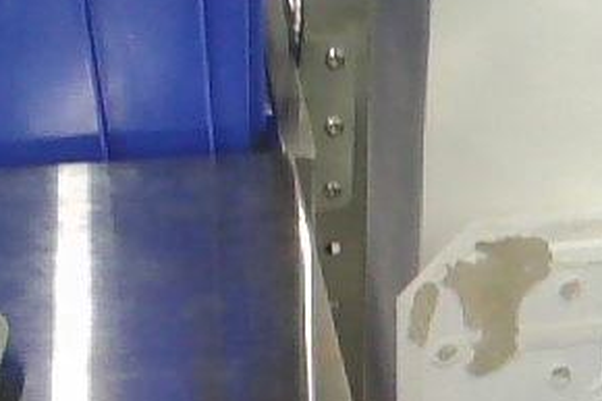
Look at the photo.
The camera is 8.8 inches above the tabletop.
